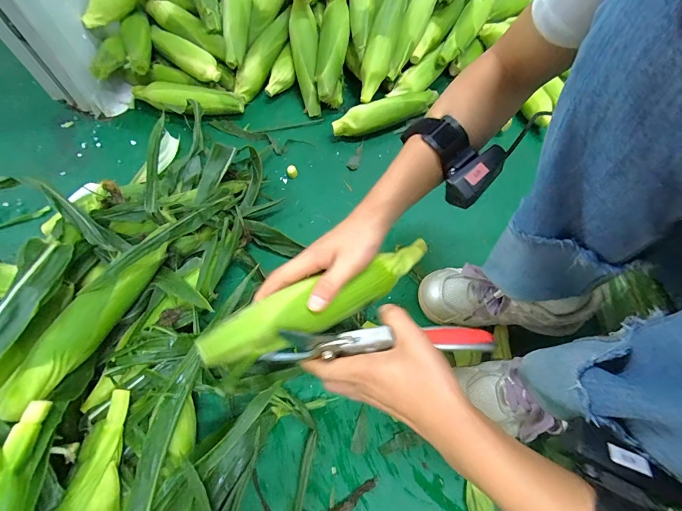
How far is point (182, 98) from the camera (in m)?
0.670
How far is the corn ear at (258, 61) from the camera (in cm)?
71.9
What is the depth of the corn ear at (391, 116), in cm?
69.2
